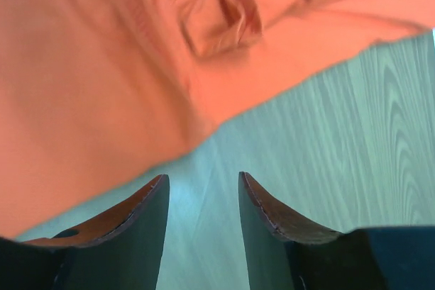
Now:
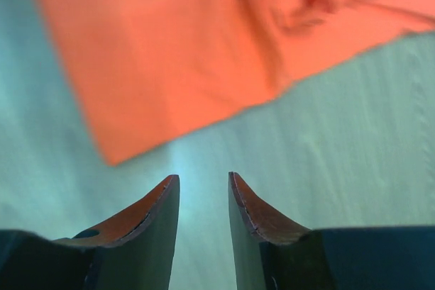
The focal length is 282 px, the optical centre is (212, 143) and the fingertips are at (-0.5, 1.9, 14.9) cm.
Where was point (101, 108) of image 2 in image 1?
out of view
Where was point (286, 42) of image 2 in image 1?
[204, 74]
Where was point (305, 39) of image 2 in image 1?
[233, 66]
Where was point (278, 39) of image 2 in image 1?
[192, 71]
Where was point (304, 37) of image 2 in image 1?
[230, 63]
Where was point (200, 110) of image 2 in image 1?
[90, 174]
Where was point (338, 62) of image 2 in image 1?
[284, 89]
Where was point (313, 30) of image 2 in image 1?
[243, 53]
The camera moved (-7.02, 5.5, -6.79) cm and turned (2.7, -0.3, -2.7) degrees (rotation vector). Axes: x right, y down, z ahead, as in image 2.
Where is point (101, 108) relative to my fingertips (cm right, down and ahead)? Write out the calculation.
Match in image 1: out of view, so can't triangulate
Estimated depth ≈ 22.8 cm
Right of the camera = (x − centre x) × depth ÷ focal length = (101 − 212) × 22.8 ÷ 282 = -9.0 cm
Down from the camera = (y − centre y) × depth ÷ focal length = (108 − 143) × 22.8 ÷ 282 = -2.8 cm
From the fingertips = (right, down, depth) − fingertips = (-9.0, -2.8, 22.8) − (-0.5, 1.9, 14.9) = (-8.5, -4.7, 7.9) cm
Between the fingers? no
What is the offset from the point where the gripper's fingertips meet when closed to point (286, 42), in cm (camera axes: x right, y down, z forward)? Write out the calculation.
Match in image 1: (204, 74)
Lens distortion: small
Corrected for the turn = (204, 74) rotated by (-2.7, 0.3, 2.7) degrees = (208, 88)
Shift in x = 208 − 286 = -78 px
Pixels from centre = 208 − 212 = -4 px
Depth = (focal length × move right − pixels from centre × move ahead) ÷ shift = (282 × (-7.02) − (-4) × (-6.79)) ÷ (-78) = (-1979.64 − 27.16) ÷ (-78) = -2006.8 ÷ (-78) = 25.7 cm
Right of the camera = (x − centre x) × depth ÷ focal length = (286 − 212) × 25.7 ÷ 282 = 6.7 cm
Down from the camera = (y − centre y) × depth ÷ focal length = (42 − 143) × 25.7 ÷ 282 = -9.2 cm
From the fingertips = (right, down, depth) − fingertips = (6.7, -9.2, 25.7) − (-0.5, 1.9, 14.9) = (7.2, -11.1, 10.8) cm
Between the fingers? no
